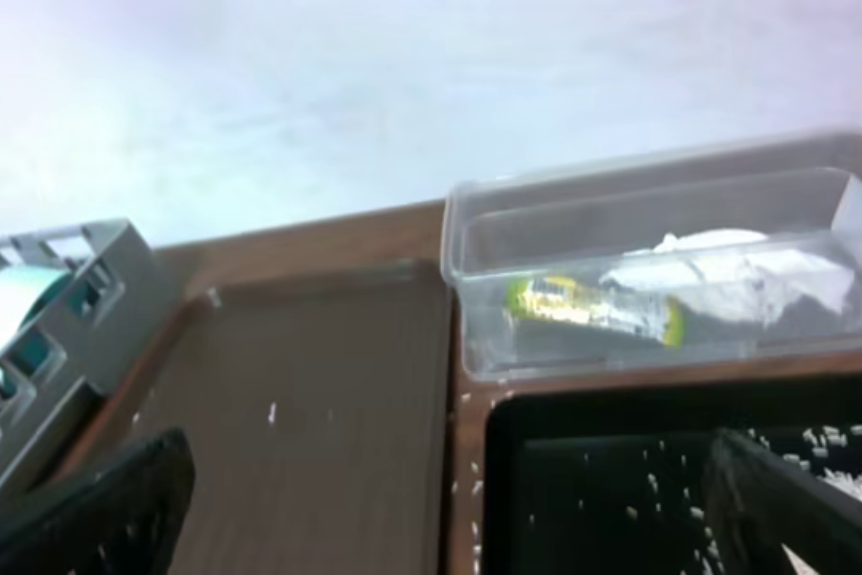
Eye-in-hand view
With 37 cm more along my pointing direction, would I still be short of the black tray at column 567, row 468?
No.

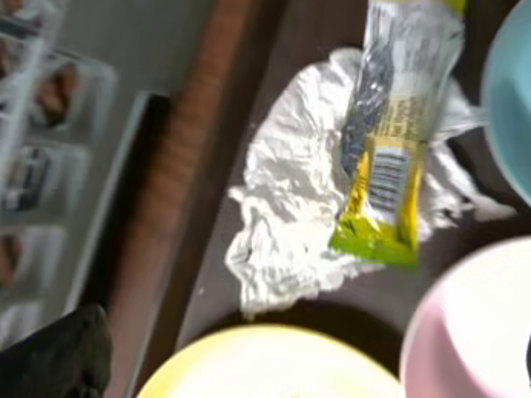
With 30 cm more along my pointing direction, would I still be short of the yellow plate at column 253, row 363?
No.

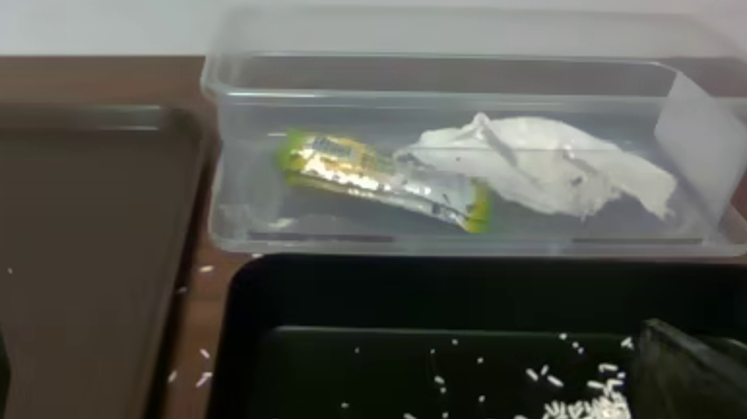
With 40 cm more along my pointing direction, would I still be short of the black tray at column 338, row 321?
No.

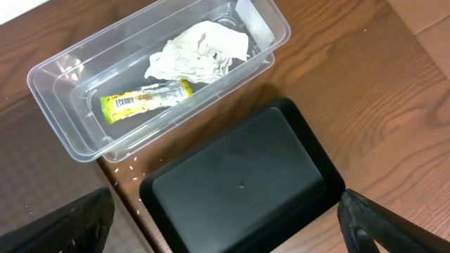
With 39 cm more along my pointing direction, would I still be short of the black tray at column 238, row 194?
No.

